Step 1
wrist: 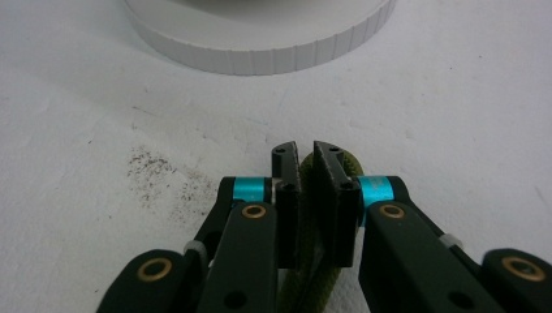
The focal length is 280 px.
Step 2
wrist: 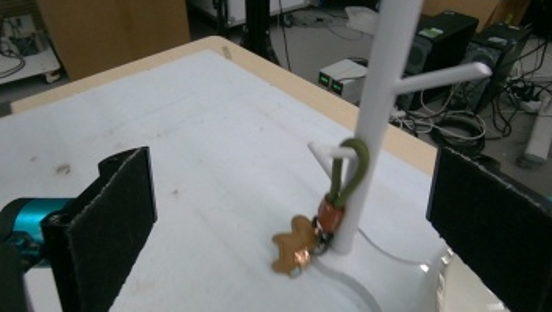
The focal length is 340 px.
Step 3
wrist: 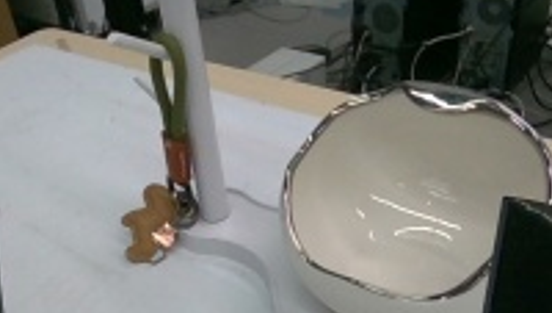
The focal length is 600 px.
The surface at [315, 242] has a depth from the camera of 32.3cm.
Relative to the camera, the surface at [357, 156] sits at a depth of 35.0cm.
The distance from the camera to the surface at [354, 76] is 187.3cm.
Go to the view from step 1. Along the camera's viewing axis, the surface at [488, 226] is 10.2cm out.
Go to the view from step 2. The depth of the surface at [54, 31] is 159.3cm.
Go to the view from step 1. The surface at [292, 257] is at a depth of 7.6cm.
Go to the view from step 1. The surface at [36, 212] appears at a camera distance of 10.8cm.
